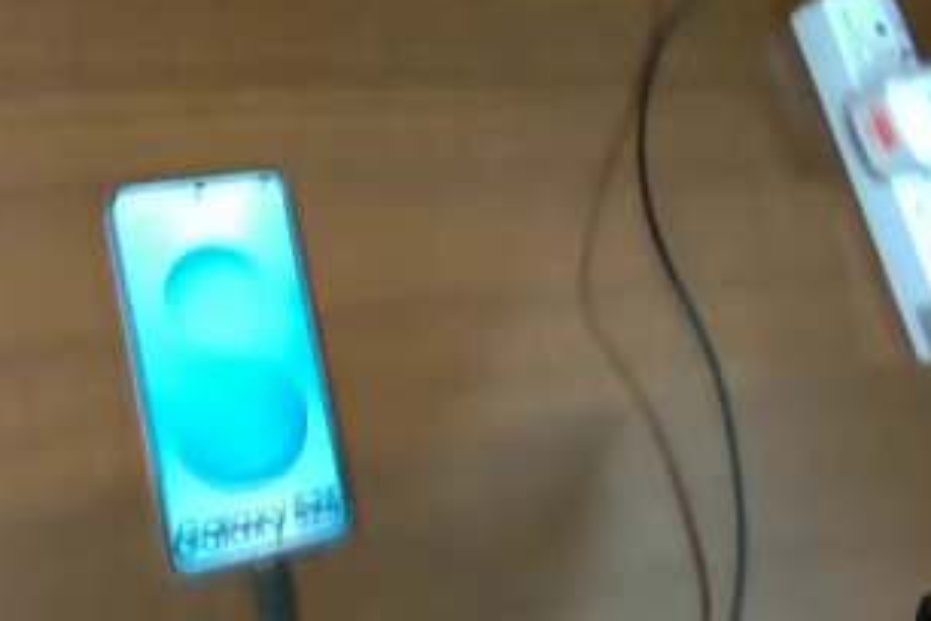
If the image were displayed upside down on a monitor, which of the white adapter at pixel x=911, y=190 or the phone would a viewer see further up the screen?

The phone

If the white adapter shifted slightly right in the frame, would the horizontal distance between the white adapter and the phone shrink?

No

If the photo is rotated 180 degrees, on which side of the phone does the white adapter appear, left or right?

Left

